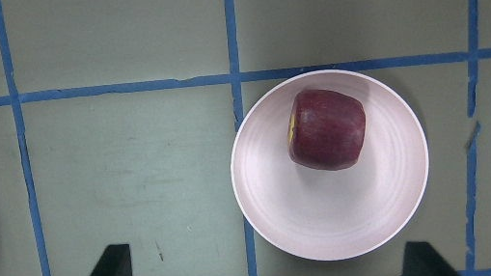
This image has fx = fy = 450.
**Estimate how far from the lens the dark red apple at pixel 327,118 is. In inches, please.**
about 15.6 in

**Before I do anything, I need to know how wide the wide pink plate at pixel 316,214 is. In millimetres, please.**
about 196 mm

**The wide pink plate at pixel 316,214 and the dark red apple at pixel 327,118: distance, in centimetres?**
about 13.3 cm

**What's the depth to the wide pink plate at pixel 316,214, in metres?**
about 0.485 m

